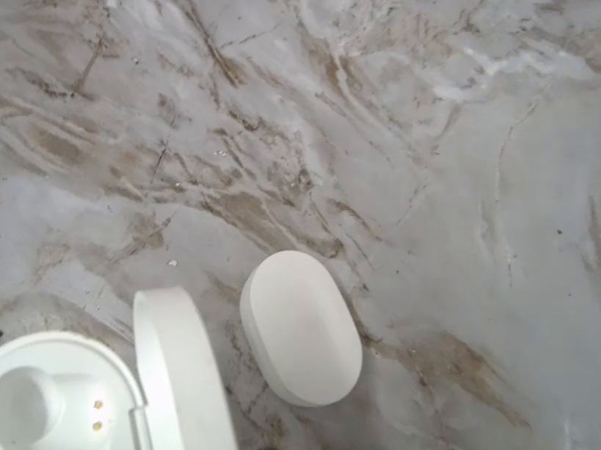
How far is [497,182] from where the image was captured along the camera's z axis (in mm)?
308

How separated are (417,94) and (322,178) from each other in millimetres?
91

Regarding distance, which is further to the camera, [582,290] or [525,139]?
[525,139]

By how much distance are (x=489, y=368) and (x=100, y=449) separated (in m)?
0.210

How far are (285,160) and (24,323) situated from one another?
141 mm

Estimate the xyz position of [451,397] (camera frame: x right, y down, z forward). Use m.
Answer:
(0.068, 0.075, 0.248)

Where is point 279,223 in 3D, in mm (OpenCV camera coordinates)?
(-12, -1, 244)

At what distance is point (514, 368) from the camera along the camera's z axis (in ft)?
0.876

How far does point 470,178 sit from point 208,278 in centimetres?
16.7

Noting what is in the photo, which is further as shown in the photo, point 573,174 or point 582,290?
point 573,174

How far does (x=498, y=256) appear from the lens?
0.946ft

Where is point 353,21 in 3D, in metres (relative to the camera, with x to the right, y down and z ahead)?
(0.031, -0.120, 0.310)

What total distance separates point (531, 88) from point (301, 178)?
18.9 cm

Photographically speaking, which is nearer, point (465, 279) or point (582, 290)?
point (465, 279)

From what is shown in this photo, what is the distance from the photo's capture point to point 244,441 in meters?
0.205

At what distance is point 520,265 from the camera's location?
0.292 meters

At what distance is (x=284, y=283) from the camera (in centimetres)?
20.7

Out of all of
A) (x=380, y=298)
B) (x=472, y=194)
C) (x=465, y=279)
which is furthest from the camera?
(x=472, y=194)

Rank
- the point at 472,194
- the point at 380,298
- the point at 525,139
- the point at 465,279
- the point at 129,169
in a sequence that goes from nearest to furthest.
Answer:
the point at 129,169 → the point at 380,298 → the point at 465,279 → the point at 472,194 → the point at 525,139

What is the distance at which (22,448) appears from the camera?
94 mm

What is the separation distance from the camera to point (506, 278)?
28.5 centimetres

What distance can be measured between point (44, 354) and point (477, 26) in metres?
0.343

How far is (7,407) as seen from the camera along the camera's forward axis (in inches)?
3.75
